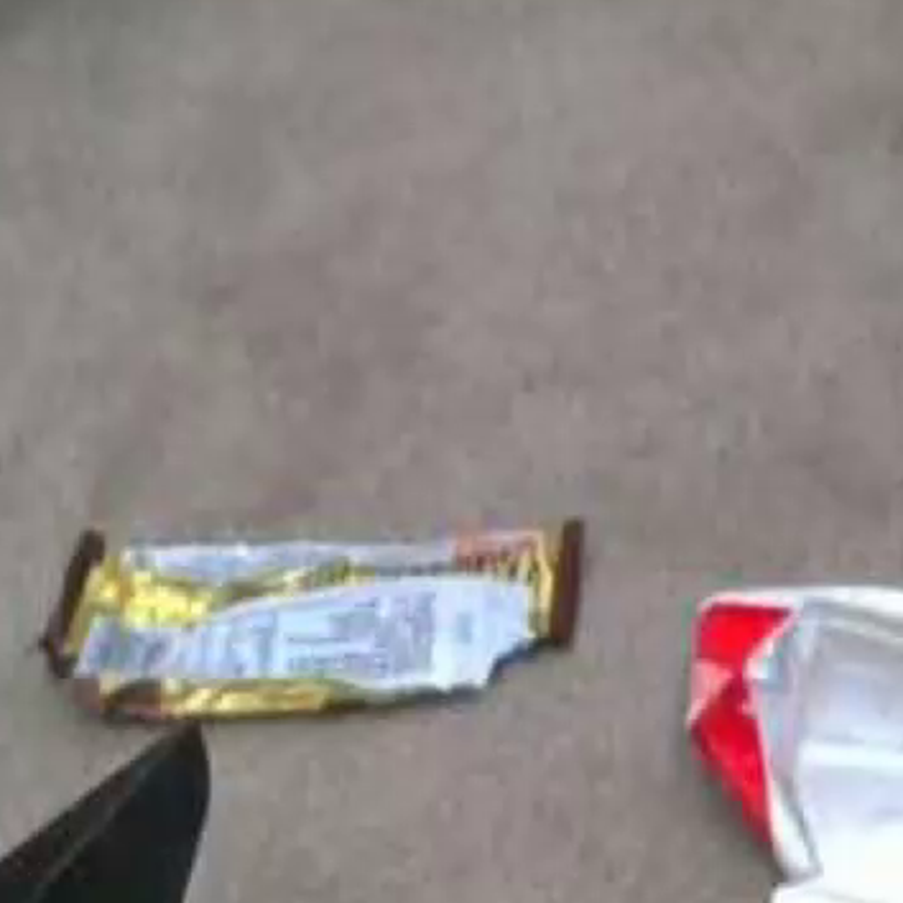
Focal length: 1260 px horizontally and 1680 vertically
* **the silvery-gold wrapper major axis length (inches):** 8
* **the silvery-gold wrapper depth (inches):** 18
